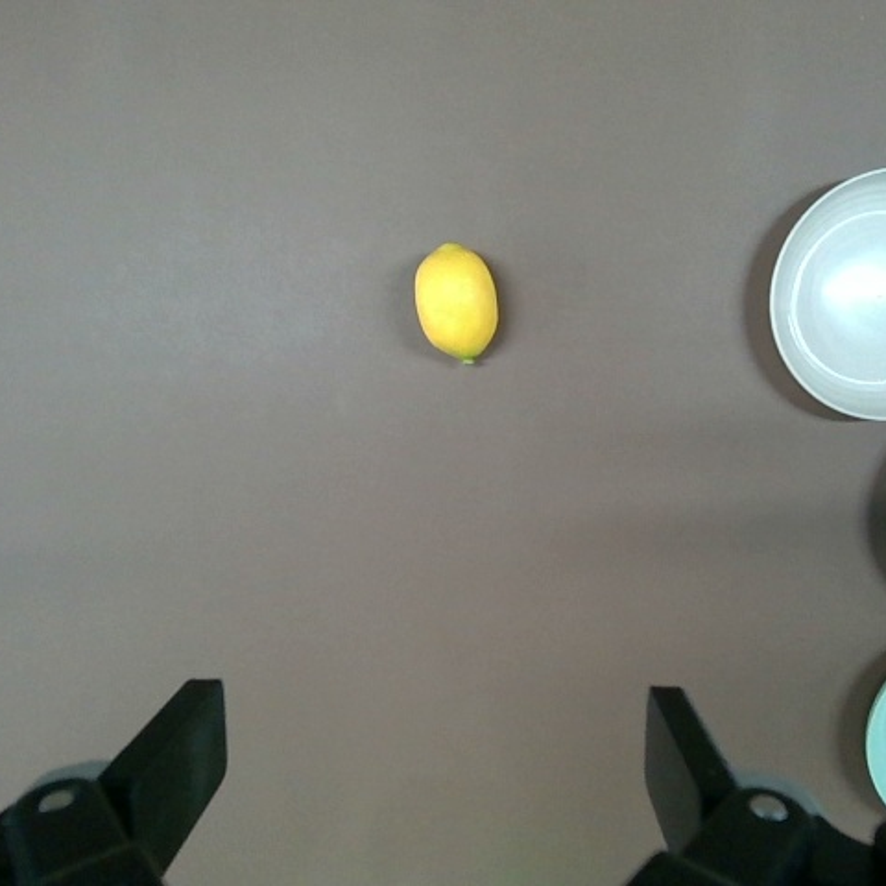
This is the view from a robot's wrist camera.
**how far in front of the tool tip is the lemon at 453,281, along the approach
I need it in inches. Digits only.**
14.9

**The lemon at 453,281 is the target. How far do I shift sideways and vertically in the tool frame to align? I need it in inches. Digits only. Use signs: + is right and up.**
[-0.5, 6.1]

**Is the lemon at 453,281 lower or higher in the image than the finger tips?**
higher

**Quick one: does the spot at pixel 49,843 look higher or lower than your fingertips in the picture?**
lower

